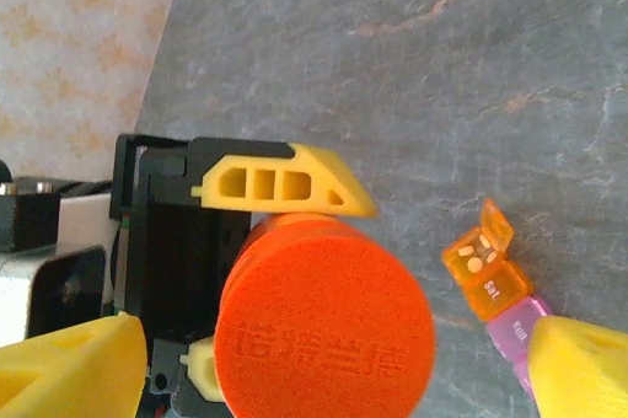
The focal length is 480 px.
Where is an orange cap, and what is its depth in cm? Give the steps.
Location: (323, 347)
Opposite edges: (224, 293), (421, 392)
Size in pixels = sqrt((421 - 224)**2 + (392 - 293)**2) = 220 px
Real size ~ 5.0 cm
Depth = focal length * real size / size in pixels = 480 * 5.0 / 220 = 10.9 cm
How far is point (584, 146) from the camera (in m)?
0.321
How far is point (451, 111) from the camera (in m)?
0.389
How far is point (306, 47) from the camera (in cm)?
50.7
